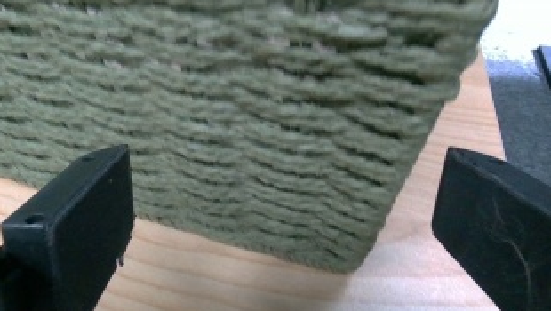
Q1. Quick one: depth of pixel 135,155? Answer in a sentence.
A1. Pixel 135,155 is at a depth of 0.131 m.

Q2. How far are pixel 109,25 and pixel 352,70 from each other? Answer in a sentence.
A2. From pixel 109,25 to pixel 352,70 it is 0.060 m.

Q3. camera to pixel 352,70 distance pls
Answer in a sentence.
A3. The z-distance from the camera to pixel 352,70 is 0.087 m.

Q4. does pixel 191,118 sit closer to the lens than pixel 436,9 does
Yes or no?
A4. No.

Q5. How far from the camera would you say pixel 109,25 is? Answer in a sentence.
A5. Pixel 109,25 has a depth from the camera of 0.092 m.

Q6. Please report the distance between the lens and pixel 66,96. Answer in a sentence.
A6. Along the camera's viewing axis, pixel 66,96 is 0.118 m out.

